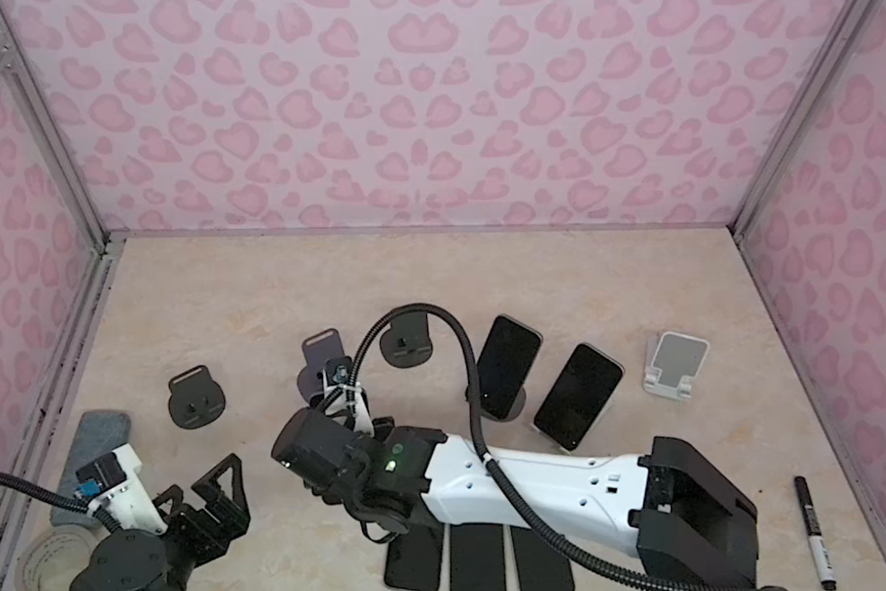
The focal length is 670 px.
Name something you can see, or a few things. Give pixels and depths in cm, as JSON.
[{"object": "front left round stand", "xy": [194, 401], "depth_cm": 96.1}]
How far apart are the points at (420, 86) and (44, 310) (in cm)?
70.5
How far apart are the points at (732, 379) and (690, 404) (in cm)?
8.9
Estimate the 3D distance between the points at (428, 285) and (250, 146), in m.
0.378
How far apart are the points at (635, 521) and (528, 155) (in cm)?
78.2
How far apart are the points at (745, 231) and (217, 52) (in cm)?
97.9
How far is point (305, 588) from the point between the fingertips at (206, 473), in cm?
22.5
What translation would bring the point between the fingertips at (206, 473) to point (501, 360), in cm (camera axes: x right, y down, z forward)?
35.4, -10.1, 19.6
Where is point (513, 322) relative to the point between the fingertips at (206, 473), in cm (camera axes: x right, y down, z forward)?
36.7, -15.4, 17.5
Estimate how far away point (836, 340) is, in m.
1.036
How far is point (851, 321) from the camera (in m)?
1.007
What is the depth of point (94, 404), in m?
1.008
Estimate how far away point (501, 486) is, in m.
0.535
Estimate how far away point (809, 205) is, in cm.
109.4
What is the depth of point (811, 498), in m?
0.908
